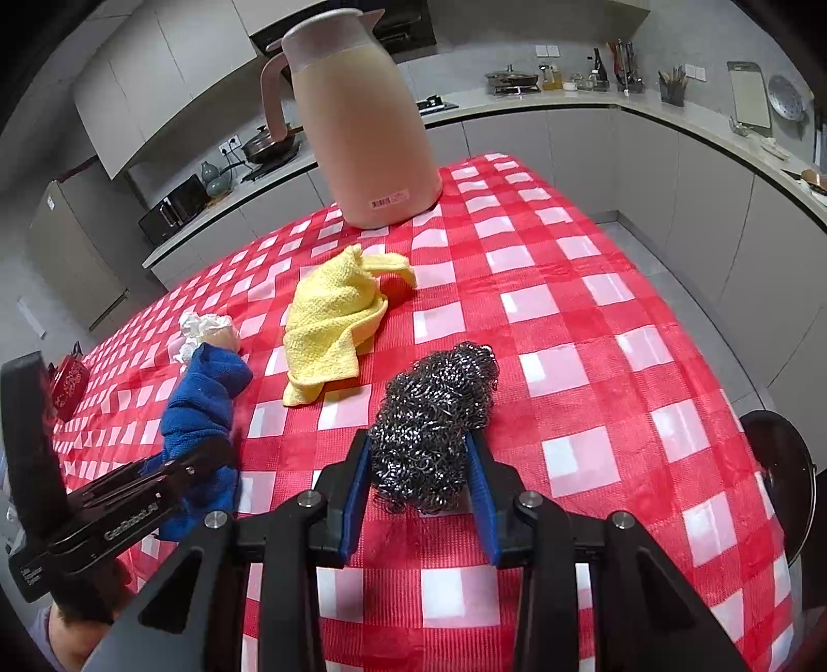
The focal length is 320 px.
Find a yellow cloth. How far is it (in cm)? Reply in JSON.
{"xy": [337, 309], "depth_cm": 20.4}
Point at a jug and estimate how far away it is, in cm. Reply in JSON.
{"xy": [357, 108], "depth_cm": 22.6}
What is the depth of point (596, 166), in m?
1.29
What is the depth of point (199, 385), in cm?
16.9
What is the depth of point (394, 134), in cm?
25.4
